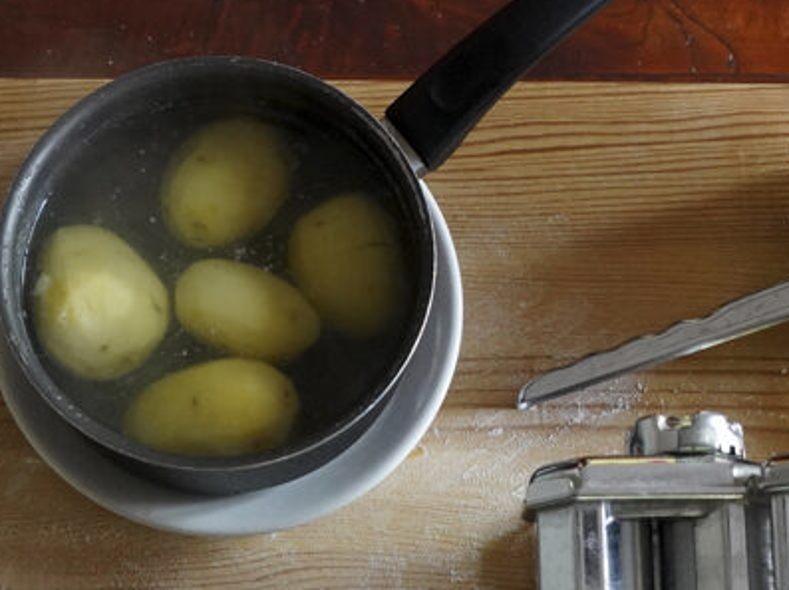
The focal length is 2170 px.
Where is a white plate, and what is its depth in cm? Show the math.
Pixel: (277, 497)
Edge pixels: (58, 473), (448, 390)
Size in pixels = sqrt((448 - 58)^2 + (473 - 390)^2) = 399 px
Real size: about 16.7 cm
Depth = focal length * real size / size in pixels = 2170 * 16.7 / 399 = 90.8 cm
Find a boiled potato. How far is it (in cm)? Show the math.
Pixel: (215, 410)
Edge pixels: (126, 420), (299, 402)
Size in pixels = sqrt((299 - 126)^2 + (420 - 402)^2) = 174 px
Real size: about 7.0 cm
Depth = focal length * real size / size in pixels = 2170 * 7.0 / 174 = 87.3 cm
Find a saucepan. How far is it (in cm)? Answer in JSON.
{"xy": [320, 171], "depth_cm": 89.9}
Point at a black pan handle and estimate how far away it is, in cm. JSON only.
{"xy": [515, 42], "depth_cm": 87.0}
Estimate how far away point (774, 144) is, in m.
0.99
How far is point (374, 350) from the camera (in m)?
0.88
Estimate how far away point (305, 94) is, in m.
0.88
